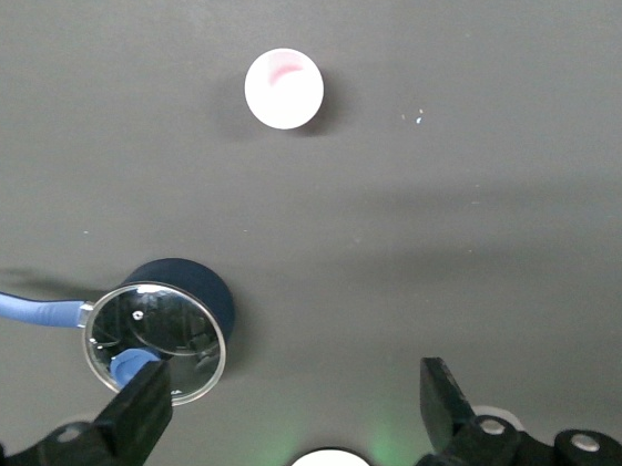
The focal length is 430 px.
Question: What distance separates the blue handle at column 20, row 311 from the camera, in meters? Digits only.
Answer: 0.505

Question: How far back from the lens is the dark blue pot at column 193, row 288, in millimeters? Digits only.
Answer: 528

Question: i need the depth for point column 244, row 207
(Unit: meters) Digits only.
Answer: 0.546

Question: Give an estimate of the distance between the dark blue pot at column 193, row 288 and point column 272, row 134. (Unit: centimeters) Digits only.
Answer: 21.0

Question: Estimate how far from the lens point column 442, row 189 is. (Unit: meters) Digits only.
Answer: 0.526

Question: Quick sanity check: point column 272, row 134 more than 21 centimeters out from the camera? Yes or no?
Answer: Yes.

